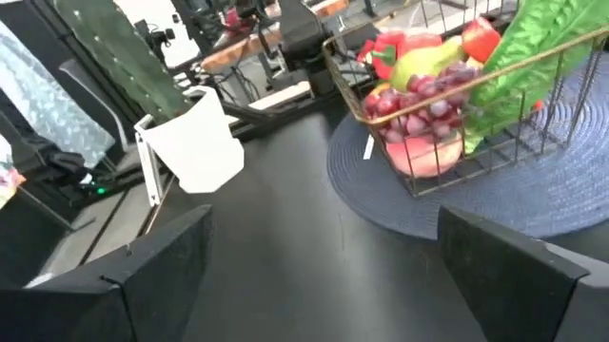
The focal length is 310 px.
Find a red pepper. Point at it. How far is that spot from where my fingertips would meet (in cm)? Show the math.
Where the fingertips would meet: pixel (332, 220), depth ≈ 10.9 cm
Red pepper: pixel (481, 37), depth ≈ 28.2 cm
Forward = object depth − fingertip depth = 28.2 − 10.9 = 17.3 cm
Right of the fingertips ≈ 15.4 cm
Down from the fingertips ≈ -13.9 cm
Distance = √(forward² + right² + down²) = √(17.3² + 15.4² + (-13.9)²) = 27.0 cm
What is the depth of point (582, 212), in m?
0.244
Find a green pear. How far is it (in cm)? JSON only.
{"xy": [425, 61], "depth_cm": 31.3}
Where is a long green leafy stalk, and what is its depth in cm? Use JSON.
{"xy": [550, 22], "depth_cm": 23.1}
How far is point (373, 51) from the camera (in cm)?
41.3
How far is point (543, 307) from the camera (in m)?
0.065
